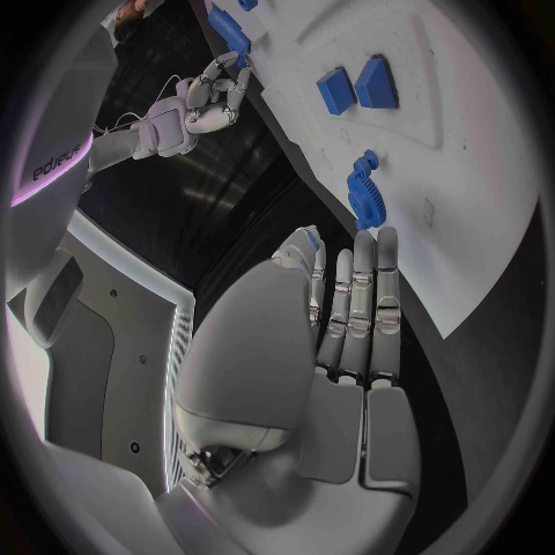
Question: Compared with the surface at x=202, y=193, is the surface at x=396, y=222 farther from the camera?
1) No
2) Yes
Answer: 1)

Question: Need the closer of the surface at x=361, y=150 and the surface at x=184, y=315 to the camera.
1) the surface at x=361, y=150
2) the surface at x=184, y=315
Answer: 1)

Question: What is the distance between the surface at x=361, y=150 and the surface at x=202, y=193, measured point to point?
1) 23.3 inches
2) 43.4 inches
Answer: 2)

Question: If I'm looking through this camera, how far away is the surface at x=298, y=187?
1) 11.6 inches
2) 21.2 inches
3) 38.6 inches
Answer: 3)

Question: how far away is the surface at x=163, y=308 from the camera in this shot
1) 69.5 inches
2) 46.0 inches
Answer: 2)

